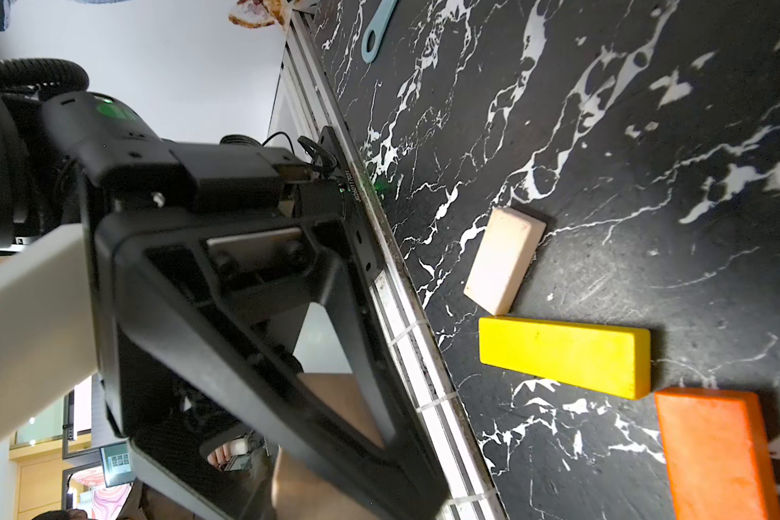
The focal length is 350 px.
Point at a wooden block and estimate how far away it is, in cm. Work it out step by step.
Position in the image: (588, 355)
Opposite edges: (562, 382), (567, 323)
Size in pixels = sqrt((567 - 562)^2 + (382 - 323)^2) = 59 px
Real size ≈ 3.1 cm
Distance = focal length * real size / size in pixels = 350 * 3.1 / 59 = 18.4 cm
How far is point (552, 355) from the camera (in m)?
0.199
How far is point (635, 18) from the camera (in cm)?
16.5
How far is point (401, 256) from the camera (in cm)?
33.9
